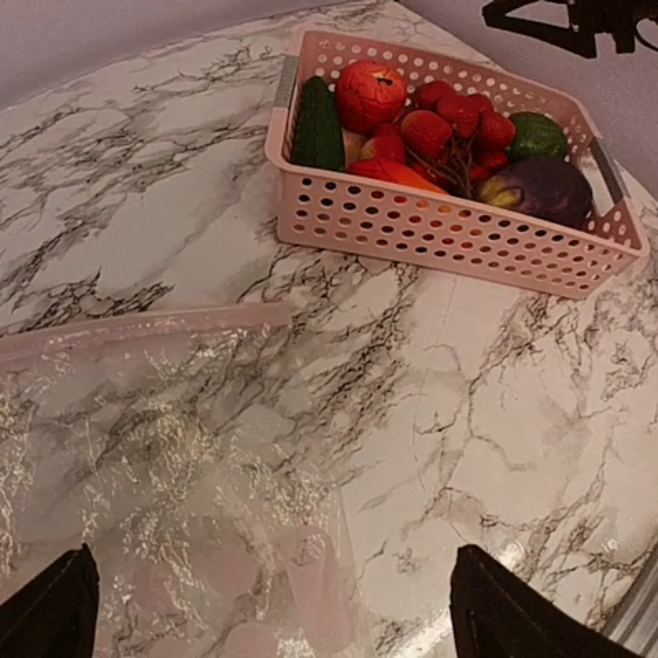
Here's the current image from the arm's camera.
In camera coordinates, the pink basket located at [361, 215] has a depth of 294 mm.
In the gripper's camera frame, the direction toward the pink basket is up.
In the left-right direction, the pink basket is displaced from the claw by 60 mm right.
